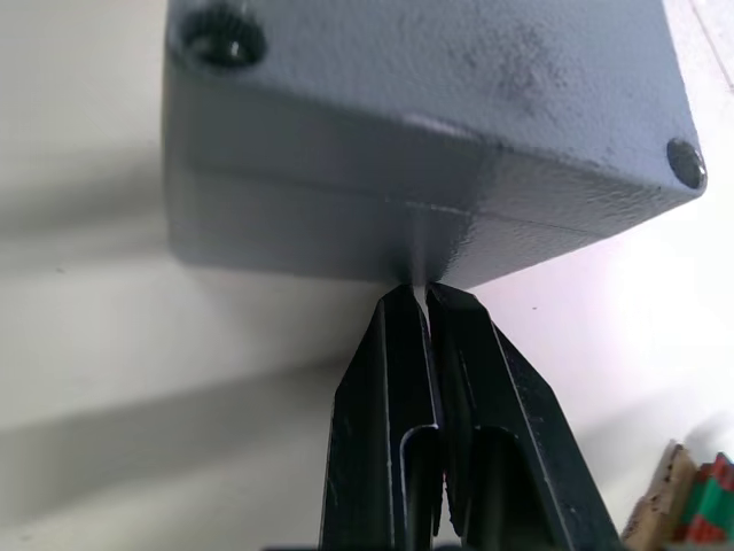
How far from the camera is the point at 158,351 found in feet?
0.26

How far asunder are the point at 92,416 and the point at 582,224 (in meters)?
0.08

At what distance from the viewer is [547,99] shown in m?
0.06

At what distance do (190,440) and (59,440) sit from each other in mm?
20

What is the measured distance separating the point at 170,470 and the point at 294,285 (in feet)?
0.13

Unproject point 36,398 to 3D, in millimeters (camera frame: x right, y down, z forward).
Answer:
(-52, 20, 69)

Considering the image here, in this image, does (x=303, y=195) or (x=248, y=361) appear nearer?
(x=303, y=195)

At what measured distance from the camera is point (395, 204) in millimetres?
60

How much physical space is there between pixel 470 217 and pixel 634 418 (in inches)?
3.96

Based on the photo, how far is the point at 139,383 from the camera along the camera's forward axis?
7.6cm

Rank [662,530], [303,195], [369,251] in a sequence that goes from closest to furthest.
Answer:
[303,195]
[369,251]
[662,530]

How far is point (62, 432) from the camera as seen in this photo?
7.0 centimetres

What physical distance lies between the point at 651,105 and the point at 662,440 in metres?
0.11

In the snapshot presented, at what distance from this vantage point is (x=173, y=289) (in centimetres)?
8.1

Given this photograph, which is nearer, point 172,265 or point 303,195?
point 303,195

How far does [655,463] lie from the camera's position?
12.8 centimetres

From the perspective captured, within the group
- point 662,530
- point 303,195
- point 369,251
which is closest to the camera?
point 303,195

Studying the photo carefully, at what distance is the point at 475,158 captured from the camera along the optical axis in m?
0.05

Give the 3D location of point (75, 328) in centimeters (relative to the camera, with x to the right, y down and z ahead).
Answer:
(-4.9, 0.9, 7.3)

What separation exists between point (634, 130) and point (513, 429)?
0.04m

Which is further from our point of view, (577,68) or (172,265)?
(172,265)

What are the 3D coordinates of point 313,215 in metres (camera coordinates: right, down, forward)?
(-0.008, -0.008, 0.062)

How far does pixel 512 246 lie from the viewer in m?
0.08
